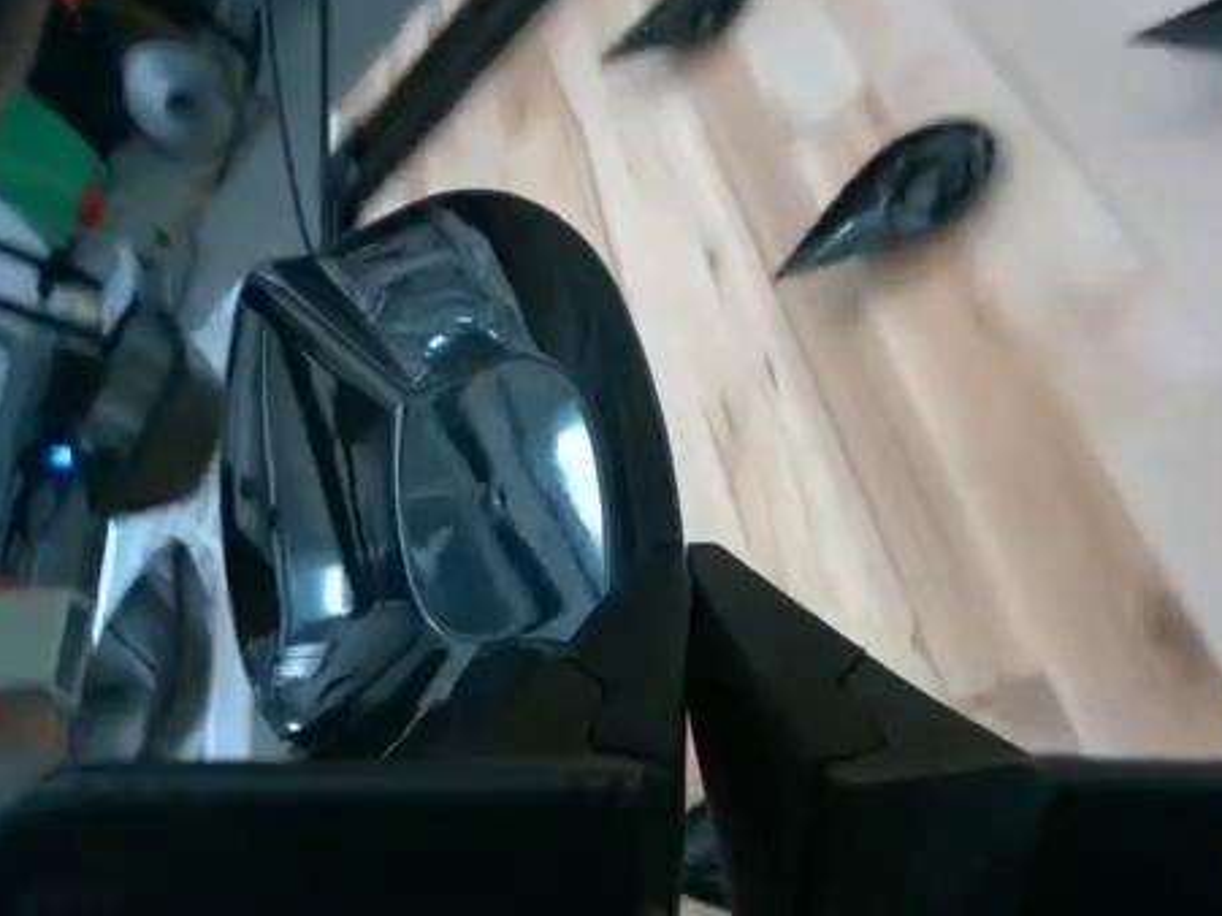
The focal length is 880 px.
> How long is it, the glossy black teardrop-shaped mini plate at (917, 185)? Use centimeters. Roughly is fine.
about 8cm
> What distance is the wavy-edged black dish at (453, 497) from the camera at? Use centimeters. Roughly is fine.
about 14cm
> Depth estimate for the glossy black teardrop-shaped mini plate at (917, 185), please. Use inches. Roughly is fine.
about 14in
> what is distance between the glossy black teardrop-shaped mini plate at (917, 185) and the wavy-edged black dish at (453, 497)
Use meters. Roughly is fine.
about 0.28m
